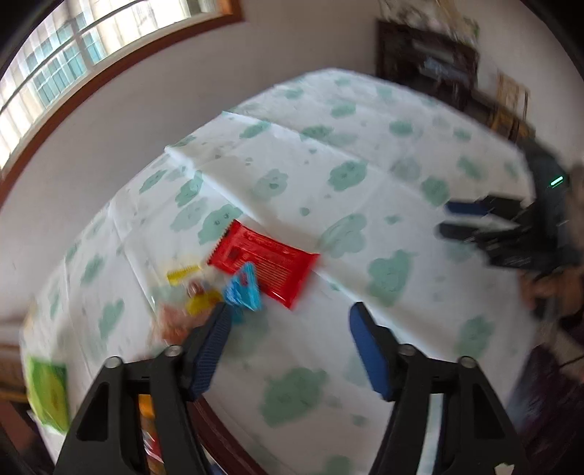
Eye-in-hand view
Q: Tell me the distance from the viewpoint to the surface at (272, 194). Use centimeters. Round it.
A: 29cm
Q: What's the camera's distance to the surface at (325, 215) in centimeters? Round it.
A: 26cm
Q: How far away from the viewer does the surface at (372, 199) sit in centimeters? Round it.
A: 27cm
